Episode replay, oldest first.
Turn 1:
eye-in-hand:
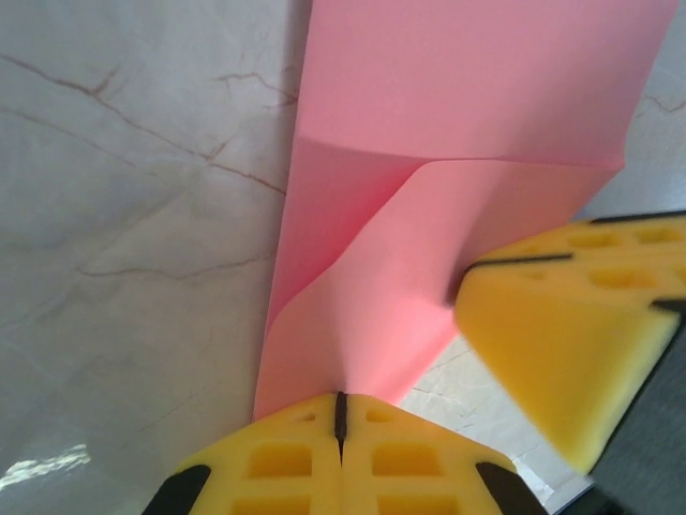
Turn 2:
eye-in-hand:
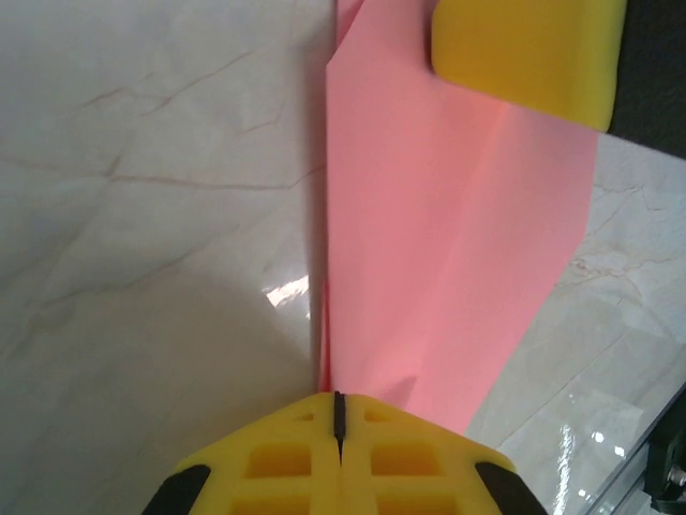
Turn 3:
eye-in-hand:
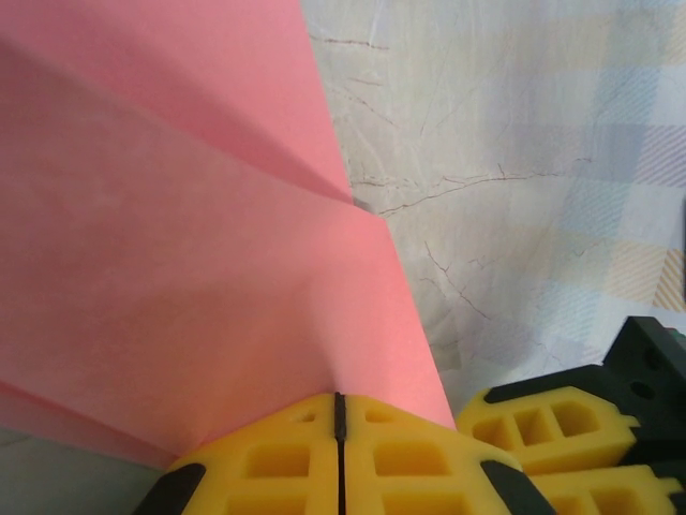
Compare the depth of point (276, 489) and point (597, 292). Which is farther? Looks like point (597, 292).
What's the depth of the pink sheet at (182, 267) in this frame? Somewhere near 6.3 centimeters.
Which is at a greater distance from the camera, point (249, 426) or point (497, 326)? The farther one is point (497, 326).
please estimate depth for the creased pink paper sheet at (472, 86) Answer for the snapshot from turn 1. Looks like 7.5 centimeters.
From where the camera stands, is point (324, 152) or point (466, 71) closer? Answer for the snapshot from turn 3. The closer one is point (324, 152).
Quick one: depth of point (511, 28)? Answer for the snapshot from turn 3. Approximately 11.6 centimeters.
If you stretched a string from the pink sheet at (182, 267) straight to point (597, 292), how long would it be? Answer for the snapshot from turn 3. They're about 29.6 centimeters apart.
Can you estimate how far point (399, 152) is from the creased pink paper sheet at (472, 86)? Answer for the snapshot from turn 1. Approximately 1.9 centimeters.
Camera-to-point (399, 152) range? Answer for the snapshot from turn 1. That's 7.2 centimeters.
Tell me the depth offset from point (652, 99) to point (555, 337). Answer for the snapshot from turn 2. The gap is 9.5 centimeters.
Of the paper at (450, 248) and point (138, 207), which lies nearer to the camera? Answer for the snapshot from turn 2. Pretty sure it's point (138, 207).
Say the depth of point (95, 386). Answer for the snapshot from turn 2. I'd estimate 6.8 centimeters.
